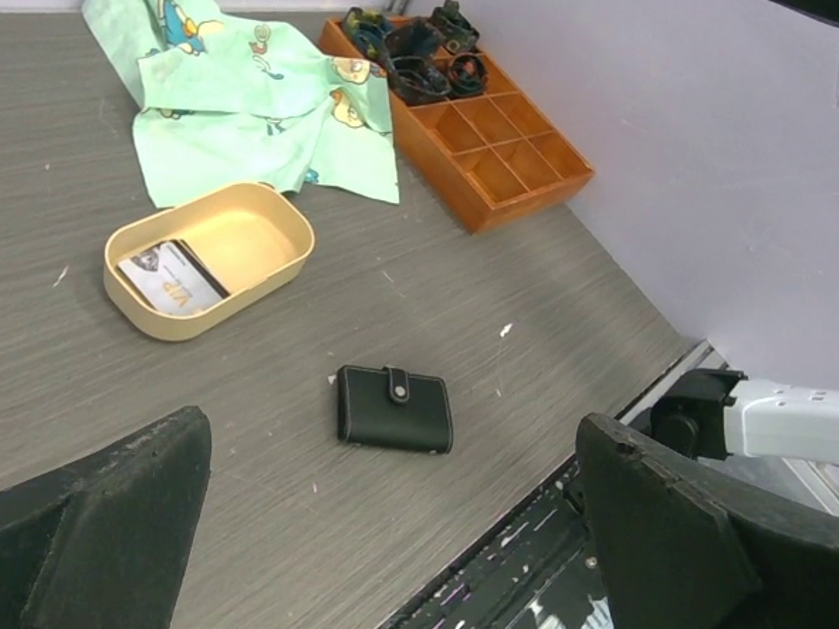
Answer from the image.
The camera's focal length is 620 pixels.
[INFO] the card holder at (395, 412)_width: 73 millimetres
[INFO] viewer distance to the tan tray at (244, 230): 601 millimetres
